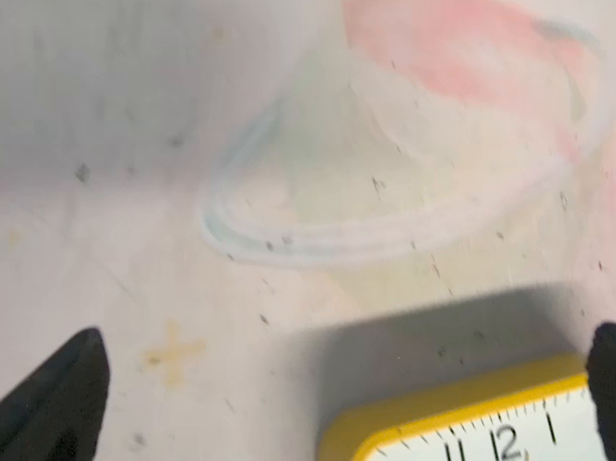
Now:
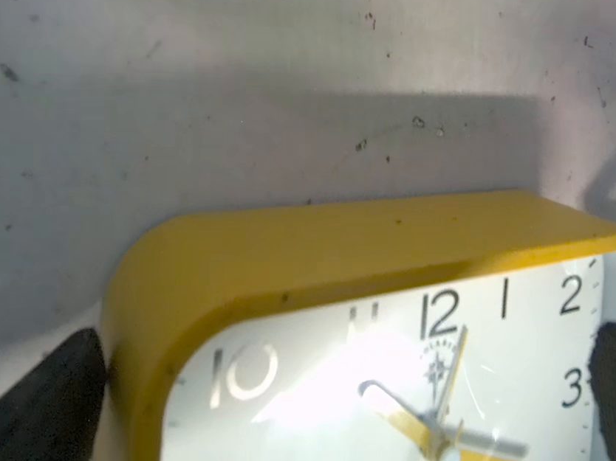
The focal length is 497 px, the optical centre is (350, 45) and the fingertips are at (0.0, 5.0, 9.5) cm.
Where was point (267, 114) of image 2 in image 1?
[383, 334]
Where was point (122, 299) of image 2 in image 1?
[323, 450]
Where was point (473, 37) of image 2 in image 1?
[507, 273]
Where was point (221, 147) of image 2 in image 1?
[360, 356]
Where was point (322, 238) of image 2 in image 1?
[418, 402]
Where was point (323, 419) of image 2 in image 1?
out of view
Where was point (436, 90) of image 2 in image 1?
[486, 311]
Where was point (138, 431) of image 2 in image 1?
out of view
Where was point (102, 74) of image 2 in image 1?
[301, 317]
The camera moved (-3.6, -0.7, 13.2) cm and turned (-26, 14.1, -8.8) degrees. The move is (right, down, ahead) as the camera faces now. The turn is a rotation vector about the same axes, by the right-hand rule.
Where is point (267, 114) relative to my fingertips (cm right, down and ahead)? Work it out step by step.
In image 1: (383, 334)
Lens distortion: small, but non-square pixels can throw off triangulation
Depth by eye ≈ 12.7 cm
Right of the camera = (x - centre x) × depth / focal length = (267 - 350) × 12.7 / 497 = -2.1 cm
Down from the camera = (y - centre y) × depth / focal length = (114 - 45) × 12.7 / 497 = 1.8 cm
From the fingertips = (right, down, depth) - fingertips = (-2.1, 1.8, 12.7) - (0.0, 5.0, 9.5) = (-2.1, -3.2, 3.2) cm
Between the fingers? no
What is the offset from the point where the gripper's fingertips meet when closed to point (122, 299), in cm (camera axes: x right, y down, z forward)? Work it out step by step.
In image 1: (323, 450)
Lens distortion: small, but non-square pixels can throw off triangulation
Depth by eye ≈ 10.0 cm
Right of the camera ≈ -4.6 cm
Down from the camera ≈ 4.8 cm
From the fingertips = (right, down, depth) - fingertips = (-4.6, 4.8, 10.0) - (0.0, 5.0, 9.5) = (-4.6, -0.2, 0.5) cm
Between the fingers? maybe
